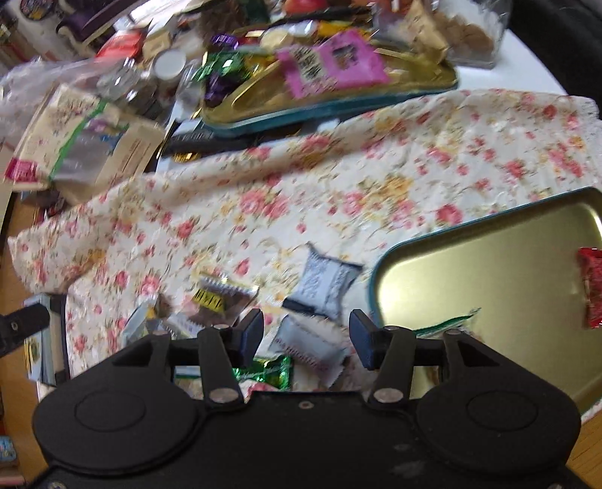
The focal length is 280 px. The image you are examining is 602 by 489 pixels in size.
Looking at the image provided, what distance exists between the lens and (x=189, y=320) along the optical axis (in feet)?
0.70

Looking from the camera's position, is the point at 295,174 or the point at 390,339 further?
the point at 295,174

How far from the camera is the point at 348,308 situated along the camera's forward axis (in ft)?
0.74

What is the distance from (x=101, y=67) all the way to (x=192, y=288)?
0.40 metres

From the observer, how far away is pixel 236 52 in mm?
249

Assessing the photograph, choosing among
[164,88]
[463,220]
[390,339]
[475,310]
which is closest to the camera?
[390,339]

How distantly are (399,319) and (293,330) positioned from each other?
86 millimetres

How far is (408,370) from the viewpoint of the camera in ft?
0.22

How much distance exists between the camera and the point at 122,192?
0.26 meters

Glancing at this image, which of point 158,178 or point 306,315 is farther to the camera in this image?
point 158,178

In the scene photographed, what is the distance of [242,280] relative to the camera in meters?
0.25

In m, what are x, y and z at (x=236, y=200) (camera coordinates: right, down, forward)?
(-0.075, -0.049, 0.284)

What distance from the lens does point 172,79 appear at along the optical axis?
32.0 centimetres

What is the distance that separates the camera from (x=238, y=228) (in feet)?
0.89

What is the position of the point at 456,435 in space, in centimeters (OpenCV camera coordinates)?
(2.9, 3.7, 4.0)

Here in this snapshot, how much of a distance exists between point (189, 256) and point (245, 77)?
0.20 meters

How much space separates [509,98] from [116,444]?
38.9 centimetres

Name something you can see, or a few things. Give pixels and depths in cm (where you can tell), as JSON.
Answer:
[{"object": "red snack", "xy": [591, 286]}, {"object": "grey-blue packet", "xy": [327, 282], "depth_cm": 21.6}, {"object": "empty-looking gold tin tray", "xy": [489, 271], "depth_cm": 20.9}, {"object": "pale packet", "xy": [309, 348], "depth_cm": 21.2}]
